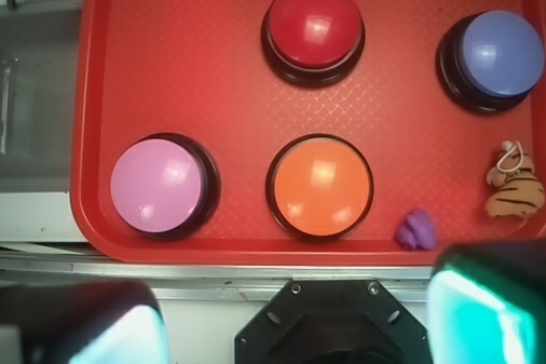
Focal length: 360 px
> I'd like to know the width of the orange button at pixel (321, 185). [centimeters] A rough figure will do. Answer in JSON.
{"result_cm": 8}
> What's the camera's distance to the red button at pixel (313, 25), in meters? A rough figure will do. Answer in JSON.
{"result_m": 0.27}
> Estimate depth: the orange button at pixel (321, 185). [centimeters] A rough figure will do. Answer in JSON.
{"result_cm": 26}
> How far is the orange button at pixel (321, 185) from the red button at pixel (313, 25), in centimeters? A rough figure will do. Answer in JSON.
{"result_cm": 12}
